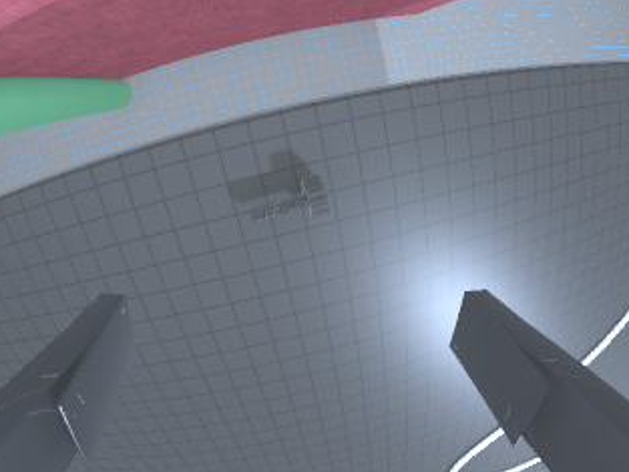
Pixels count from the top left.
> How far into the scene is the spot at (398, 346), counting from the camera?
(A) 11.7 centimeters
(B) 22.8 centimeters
(B)
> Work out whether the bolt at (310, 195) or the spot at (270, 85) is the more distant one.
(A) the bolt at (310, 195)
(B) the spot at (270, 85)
(B)
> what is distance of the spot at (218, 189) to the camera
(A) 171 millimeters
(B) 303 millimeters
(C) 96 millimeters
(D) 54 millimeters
(A)
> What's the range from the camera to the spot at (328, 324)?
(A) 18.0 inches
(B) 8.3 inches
(B)
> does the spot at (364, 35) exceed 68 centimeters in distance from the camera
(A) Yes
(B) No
(A)
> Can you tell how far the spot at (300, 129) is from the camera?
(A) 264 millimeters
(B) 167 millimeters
(B)
